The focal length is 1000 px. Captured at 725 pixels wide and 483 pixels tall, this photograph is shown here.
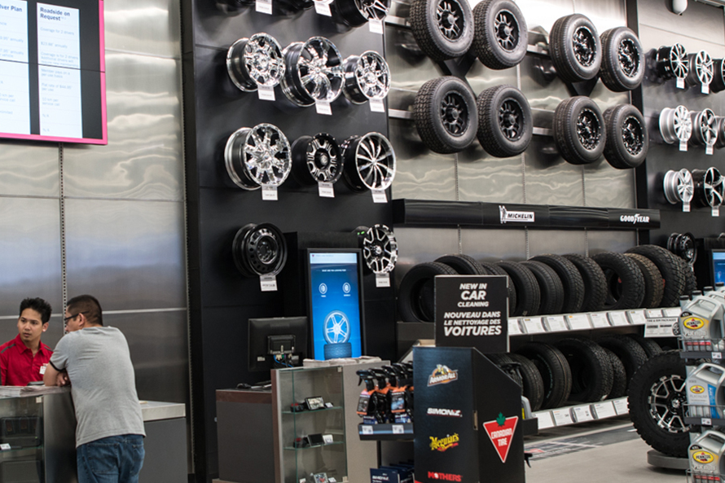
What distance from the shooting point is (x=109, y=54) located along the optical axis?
747 cm

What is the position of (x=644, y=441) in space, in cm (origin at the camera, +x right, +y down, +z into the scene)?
(242, 173, 885)

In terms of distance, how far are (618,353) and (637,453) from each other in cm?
212

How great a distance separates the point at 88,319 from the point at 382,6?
17.2 feet

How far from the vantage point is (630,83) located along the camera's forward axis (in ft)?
40.3

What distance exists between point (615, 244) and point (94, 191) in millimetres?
7200

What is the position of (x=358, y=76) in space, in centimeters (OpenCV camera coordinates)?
(-5, -148, 893)

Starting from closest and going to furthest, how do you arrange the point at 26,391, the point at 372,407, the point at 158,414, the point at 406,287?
the point at 372,407
the point at 26,391
the point at 158,414
the point at 406,287

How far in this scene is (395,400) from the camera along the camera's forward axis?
3.61 m

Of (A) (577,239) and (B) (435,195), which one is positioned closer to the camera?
(B) (435,195)

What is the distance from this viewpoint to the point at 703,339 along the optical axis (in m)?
5.02

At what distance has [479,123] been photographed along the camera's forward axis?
33.9 feet

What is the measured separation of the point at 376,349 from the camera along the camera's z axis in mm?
8891

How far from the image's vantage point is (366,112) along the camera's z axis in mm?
9146

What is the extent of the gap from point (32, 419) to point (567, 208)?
757 centimetres

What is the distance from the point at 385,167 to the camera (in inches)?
356

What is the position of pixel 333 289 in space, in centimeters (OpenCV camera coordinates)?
(-25, 41, 841)

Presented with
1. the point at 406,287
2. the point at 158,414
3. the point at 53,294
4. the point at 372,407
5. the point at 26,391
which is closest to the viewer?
the point at 372,407

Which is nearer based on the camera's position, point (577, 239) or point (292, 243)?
point (292, 243)

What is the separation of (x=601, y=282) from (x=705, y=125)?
4011 mm

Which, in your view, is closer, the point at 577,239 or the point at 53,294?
the point at 53,294

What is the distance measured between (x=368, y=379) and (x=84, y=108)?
14.3 ft

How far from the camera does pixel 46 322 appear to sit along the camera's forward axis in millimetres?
6266
